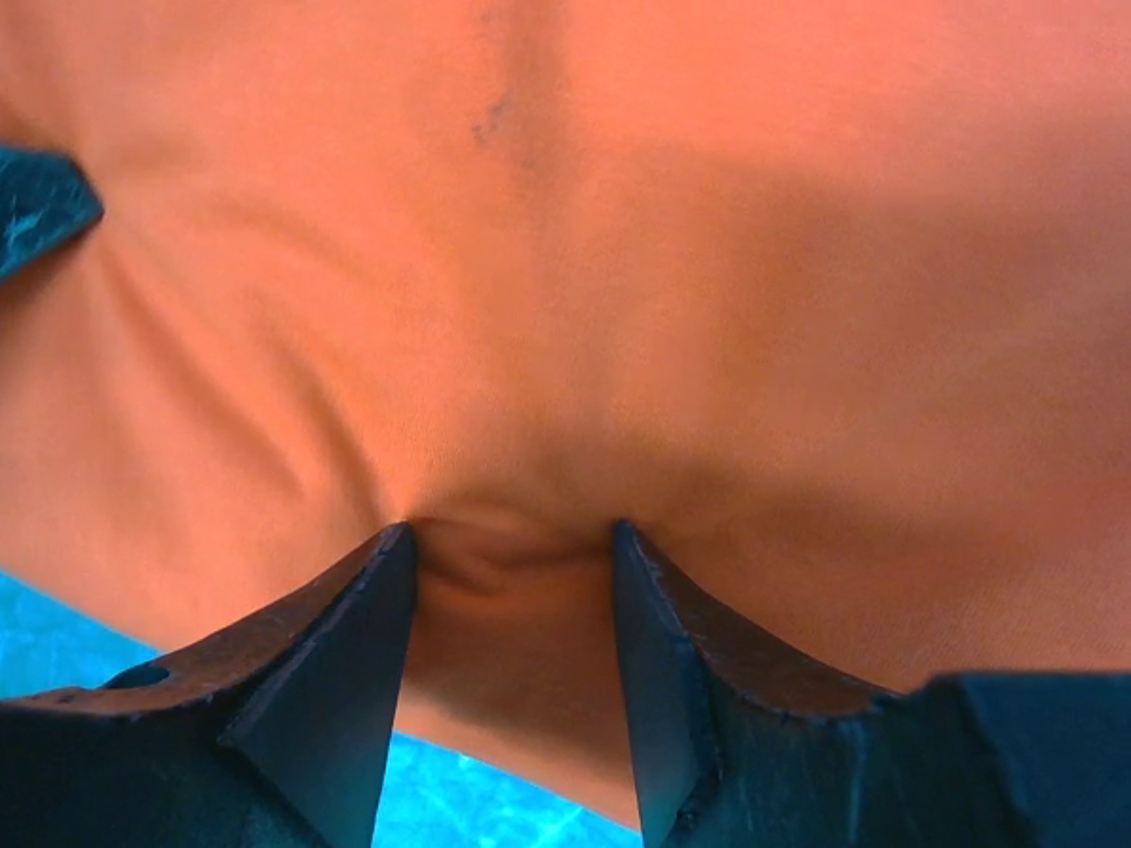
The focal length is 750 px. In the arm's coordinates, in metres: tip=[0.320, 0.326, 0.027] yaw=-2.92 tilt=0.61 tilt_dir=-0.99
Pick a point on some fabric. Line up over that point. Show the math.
Fabric: at (753, 280)
Going straight down, the gripper lands at: (510, 545)
Gap right in the picture ≈ 0.043 m
Gap up in the picture ≈ 0.053 m
Picture right, in the arm's axes = (cos(yaw), sin(yaw)) = (cos(-2.92), sin(-2.92)) = (-0.976, -0.220)
Picture up, in the arm's axes = (-sin(yaw), cos(yaw)) = (0.220, -0.976)
Move = gap right × picture right + gap up × picture up = 0.043 × (-0.976, -0.220) + 0.053 × (0.220, -0.976) = (-0.030, -0.061) m
New position = tip + move = (0.320, 0.326) + (-0.030, -0.061) = (0.290, 0.265) m
Length of the move = √((-0.030)² + (-0.061)²) = 0.068 m
Lined up already (within 0.02 m)? 0.068 ≥ 0.02, so no
